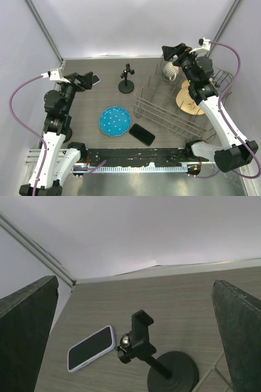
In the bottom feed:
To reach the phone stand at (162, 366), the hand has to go right.
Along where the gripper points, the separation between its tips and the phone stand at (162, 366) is 8.6 centimetres.
